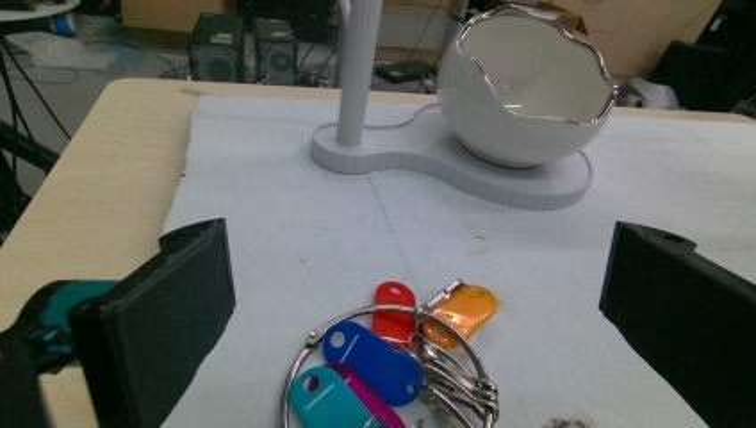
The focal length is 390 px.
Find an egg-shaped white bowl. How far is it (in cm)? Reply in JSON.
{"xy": [526, 88], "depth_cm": 35.7}
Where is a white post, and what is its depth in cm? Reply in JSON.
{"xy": [361, 38], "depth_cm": 25.7}
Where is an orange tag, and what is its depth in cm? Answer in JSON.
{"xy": [468, 307], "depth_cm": 20.0}
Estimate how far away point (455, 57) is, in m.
0.29
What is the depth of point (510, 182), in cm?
30.5
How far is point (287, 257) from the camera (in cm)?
22.2
